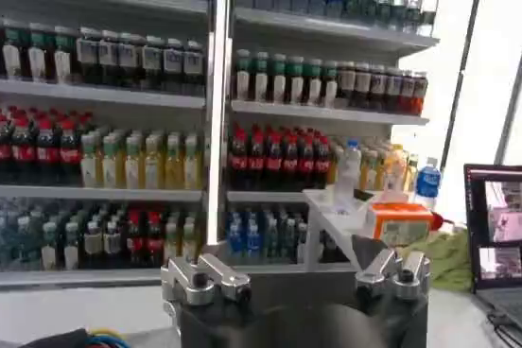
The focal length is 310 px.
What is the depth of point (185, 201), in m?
1.415
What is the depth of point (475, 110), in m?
2.126
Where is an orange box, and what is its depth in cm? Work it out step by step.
Location: (398, 221)
Edges: (364, 224), (430, 224)
Size in the image = 430 − 364 = 66 px
Real size ≈ 15.6 cm
Distance = focal length × real size / size in the image = 310 × 15.6 / 66 = 73.3 cm
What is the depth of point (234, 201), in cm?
147.5
